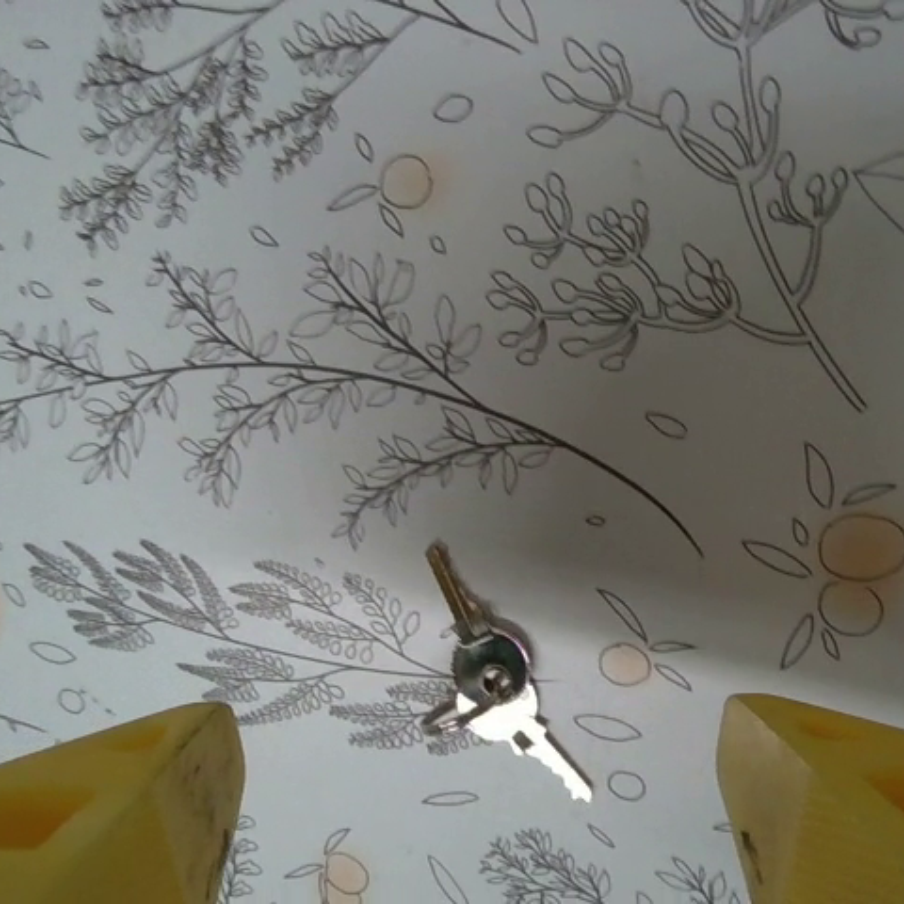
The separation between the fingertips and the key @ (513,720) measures 4.0 cm.
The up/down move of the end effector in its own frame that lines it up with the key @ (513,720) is 2.7 cm down.
